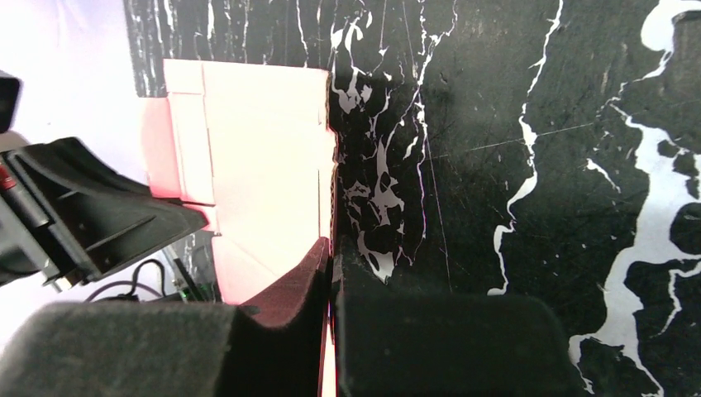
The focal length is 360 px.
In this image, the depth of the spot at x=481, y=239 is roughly 131 mm.
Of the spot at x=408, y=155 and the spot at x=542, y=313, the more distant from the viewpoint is the spot at x=408, y=155.
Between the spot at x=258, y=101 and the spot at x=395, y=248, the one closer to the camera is the spot at x=395, y=248.
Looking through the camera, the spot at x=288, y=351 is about 59 mm away.
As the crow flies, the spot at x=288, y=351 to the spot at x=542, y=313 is 40 mm.
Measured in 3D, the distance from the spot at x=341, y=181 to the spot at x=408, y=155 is 51 mm.
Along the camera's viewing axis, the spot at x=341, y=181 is 192 mm out.
